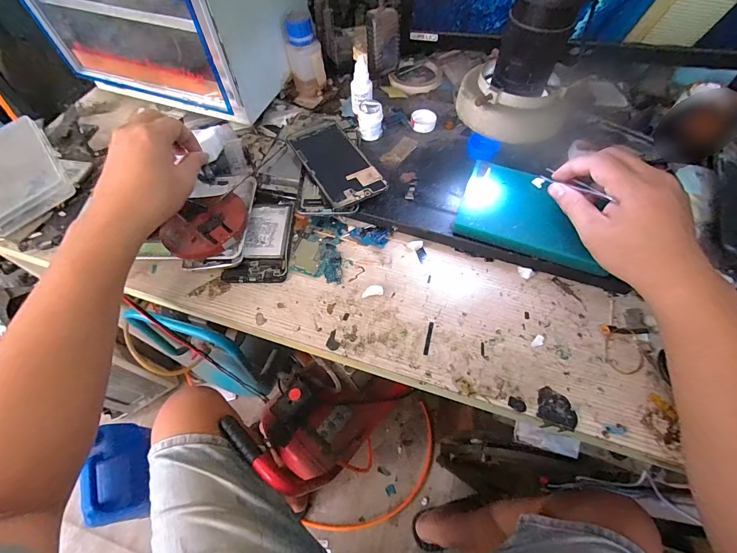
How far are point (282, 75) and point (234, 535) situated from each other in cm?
65.6

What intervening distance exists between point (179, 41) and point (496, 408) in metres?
0.53

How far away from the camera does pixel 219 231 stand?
380 mm

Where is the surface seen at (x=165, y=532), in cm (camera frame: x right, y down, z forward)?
(-26.3, 33.2, 44.4)

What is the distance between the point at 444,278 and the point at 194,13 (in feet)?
1.28

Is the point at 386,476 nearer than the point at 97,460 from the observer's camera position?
No

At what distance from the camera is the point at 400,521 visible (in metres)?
0.88

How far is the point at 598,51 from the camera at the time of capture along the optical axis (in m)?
0.48

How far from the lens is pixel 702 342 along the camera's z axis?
26.7 cm

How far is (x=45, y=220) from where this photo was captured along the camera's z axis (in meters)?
0.42

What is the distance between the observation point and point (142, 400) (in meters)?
0.97

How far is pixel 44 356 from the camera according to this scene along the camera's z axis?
0.26 m

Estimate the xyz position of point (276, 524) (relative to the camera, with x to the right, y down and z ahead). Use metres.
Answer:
(-0.129, 0.347, 0.479)

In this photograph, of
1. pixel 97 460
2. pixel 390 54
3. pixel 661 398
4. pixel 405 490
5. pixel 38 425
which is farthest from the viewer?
pixel 405 490

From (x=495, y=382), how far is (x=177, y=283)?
359 millimetres

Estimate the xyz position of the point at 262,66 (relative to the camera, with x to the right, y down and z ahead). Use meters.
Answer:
(-0.153, -0.303, 0.495)

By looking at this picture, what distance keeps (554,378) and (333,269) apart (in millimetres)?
249

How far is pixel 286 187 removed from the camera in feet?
1.44

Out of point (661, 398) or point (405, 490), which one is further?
point (405, 490)

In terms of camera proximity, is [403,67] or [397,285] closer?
[397,285]

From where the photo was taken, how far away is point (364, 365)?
0.34 m

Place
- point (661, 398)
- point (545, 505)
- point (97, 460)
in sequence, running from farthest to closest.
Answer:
point (97, 460) > point (545, 505) > point (661, 398)

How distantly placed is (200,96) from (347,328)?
14.95 inches
